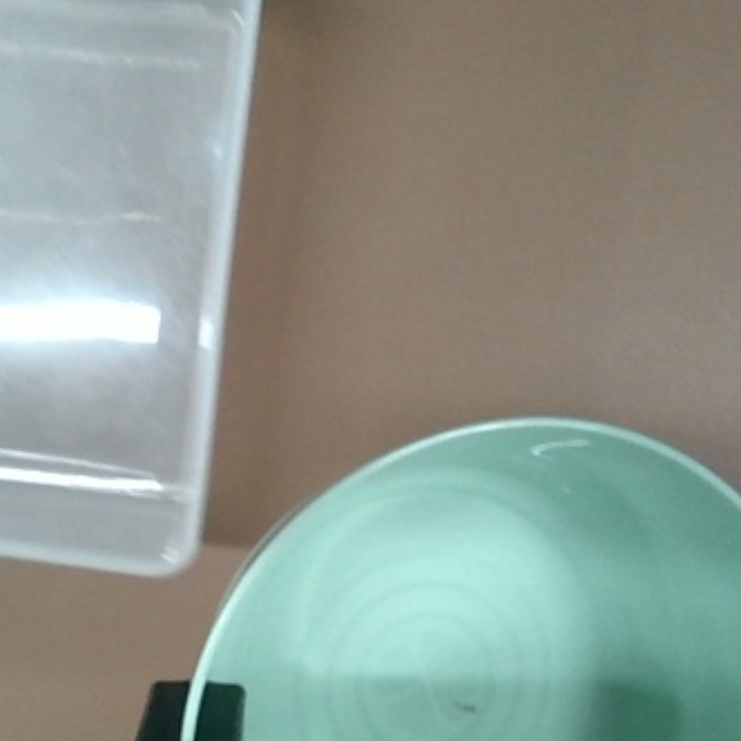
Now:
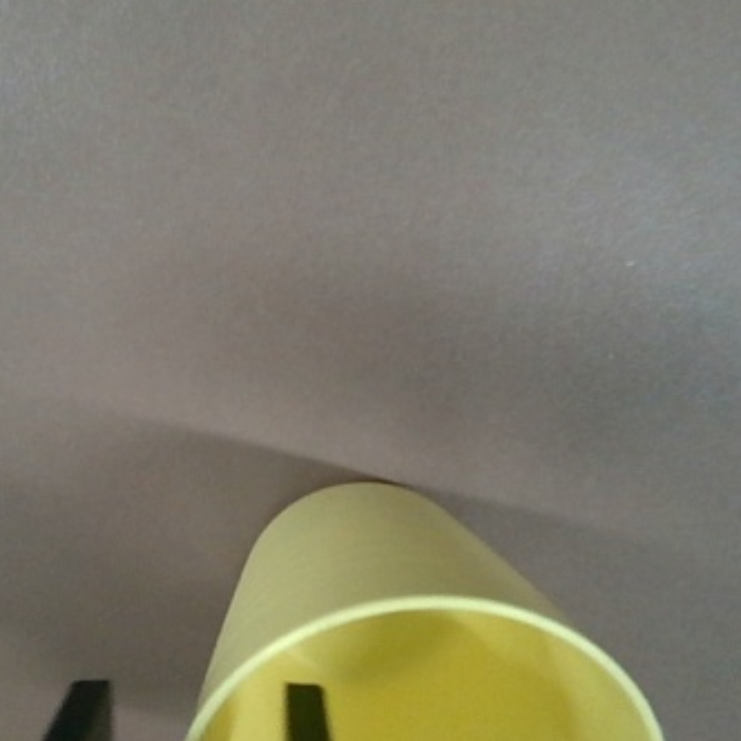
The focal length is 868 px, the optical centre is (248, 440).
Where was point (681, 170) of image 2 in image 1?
out of view
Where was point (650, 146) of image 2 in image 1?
out of view
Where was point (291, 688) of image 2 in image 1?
on the gripper
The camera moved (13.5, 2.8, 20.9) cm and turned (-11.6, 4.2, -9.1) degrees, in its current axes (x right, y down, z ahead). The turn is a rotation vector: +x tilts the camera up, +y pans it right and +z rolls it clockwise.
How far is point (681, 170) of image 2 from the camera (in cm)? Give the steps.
In image 1: out of view, so can't triangulate
Depth by eye ≈ 18.4 cm
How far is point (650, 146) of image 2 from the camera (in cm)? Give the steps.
In image 1: out of view, so can't triangulate
Depth by eye ≈ 18.3 cm
